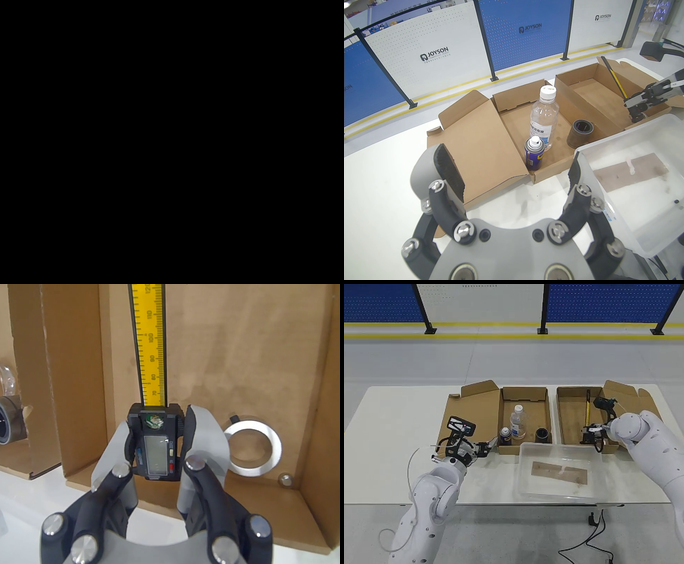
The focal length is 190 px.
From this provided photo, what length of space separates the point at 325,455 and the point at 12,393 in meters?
0.364

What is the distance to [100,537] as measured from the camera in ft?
0.194

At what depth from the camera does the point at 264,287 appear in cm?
14.1

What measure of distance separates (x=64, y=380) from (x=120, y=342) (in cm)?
6.9

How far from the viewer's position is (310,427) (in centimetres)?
15.1

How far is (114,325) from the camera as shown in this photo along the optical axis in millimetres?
185

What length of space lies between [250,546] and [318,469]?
0.107m

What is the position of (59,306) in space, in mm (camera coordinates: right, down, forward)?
(-92, -100, 146)

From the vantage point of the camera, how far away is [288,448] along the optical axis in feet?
0.528

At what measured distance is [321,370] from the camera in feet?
0.463

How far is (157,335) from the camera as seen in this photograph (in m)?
0.095

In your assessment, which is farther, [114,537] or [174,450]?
[174,450]

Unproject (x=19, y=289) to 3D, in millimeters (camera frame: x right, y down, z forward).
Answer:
(-138, -124, 153)

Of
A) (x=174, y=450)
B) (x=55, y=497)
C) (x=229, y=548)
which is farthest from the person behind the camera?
(x=55, y=497)

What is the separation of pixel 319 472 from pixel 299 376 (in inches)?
2.87

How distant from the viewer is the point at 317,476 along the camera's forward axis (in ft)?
0.444

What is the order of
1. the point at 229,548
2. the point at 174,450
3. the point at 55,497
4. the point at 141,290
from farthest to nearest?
the point at 55,497 → the point at 174,450 → the point at 141,290 → the point at 229,548

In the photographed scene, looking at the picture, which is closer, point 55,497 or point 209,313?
point 209,313

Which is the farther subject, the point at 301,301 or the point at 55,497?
the point at 55,497

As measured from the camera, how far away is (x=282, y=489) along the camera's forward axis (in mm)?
162

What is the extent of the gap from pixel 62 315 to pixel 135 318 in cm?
10.4

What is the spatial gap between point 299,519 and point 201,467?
98mm

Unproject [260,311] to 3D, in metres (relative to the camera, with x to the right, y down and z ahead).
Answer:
(0.071, -0.088, 0.145)
